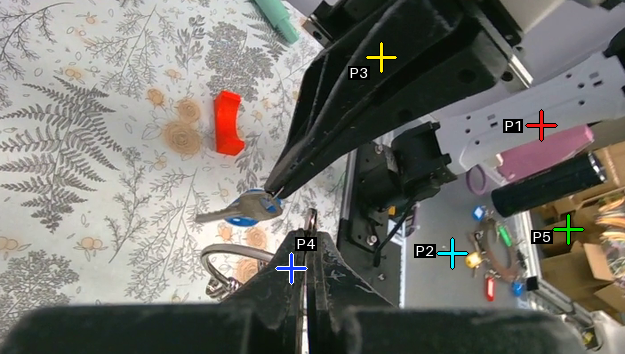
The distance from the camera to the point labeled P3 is 16 cm.
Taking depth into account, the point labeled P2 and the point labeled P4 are 64 cm apart.
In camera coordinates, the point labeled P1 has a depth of 42 cm.
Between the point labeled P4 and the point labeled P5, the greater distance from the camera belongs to the point labeled P5.
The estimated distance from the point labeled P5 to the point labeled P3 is 336 cm.
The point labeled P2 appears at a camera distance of 67 cm.
